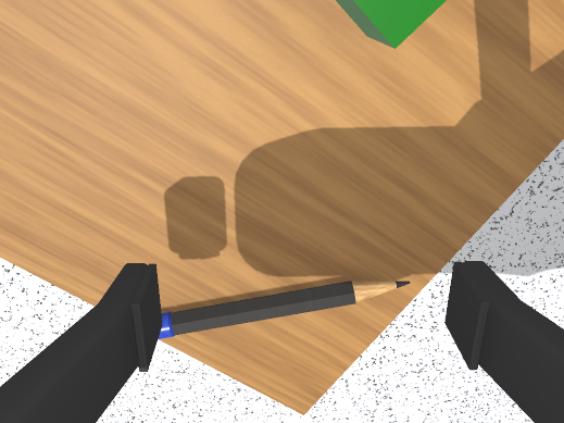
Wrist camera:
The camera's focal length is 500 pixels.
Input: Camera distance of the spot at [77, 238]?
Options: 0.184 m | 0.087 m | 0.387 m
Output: 0.184 m
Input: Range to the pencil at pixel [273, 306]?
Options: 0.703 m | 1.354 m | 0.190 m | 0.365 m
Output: 0.190 m
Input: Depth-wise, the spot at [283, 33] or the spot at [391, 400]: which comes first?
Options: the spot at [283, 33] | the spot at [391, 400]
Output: the spot at [283, 33]
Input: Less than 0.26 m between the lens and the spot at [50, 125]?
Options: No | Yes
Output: Yes
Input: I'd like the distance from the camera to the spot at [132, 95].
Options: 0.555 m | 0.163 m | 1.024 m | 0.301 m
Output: 0.163 m
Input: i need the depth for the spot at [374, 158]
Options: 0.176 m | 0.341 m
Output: 0.176 m
